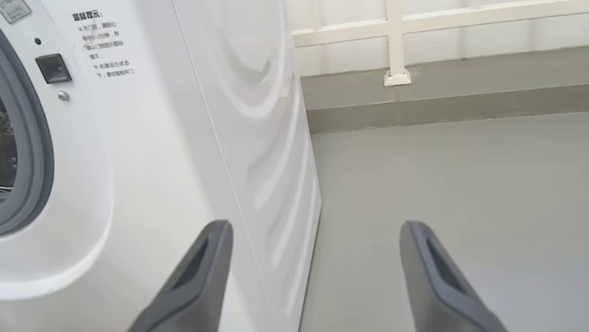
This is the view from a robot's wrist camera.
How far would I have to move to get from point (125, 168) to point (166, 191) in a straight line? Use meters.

About 0.036 m.

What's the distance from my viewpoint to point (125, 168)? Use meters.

About 0.341 m.

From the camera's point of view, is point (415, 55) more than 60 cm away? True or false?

True.

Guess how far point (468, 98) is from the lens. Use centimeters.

About 101.2 cm.

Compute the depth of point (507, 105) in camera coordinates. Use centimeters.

About 100.2 cm.

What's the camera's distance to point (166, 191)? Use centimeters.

About 34.8 cm.

